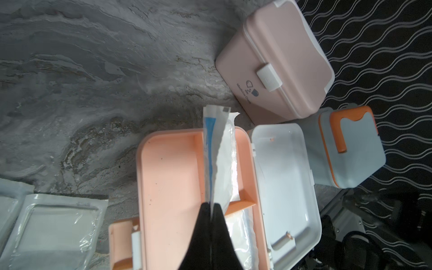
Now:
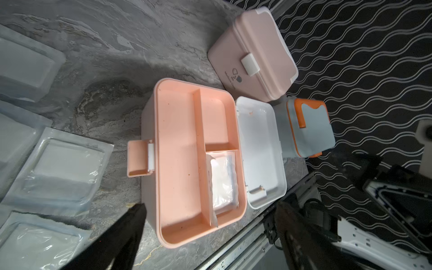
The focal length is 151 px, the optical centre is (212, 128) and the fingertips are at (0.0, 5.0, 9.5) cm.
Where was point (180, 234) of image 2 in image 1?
out of view
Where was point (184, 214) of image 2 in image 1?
out of view
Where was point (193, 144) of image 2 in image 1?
[197, 204]
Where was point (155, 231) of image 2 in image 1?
out of view
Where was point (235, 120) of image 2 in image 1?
[252, 163]
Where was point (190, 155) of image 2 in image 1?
[193, 220]
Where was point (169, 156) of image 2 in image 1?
[166, 229]
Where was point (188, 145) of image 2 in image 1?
[190, 207]
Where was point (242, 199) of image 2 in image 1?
[263, 268]
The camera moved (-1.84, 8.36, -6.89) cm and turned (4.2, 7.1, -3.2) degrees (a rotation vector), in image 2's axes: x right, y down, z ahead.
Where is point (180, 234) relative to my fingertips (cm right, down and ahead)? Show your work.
In image 1: out of view, so can't triangulate
Depth ≈ 21.4 cm
Right of the camera ≈ -4.6 cm
Down from the camera ≈ 14.1 cm
From the fingertips = (right, down, depth) - fingertips = (-4.6, 14.1, 21.4) - (0.0, 5.0, 9.5) = (-4.6, 9.1, 11.9) cm
Is that point where the fingertips would close? no
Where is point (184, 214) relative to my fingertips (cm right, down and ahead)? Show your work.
In image 1: out of view, so can't triangulate
Depth ≈ 23.2 cm
Right of the camera ≈ -4.4 cm
Down from the camera ≈ 12.4 cm
From the fingertips = (right, down, depth) - fingertips = (-4.4, 12.4, 23.2) - (0.0, 5.0, 9.5) = (-4.4, 7.4, 13.7) cm
Is that point where the fingertips would close? no
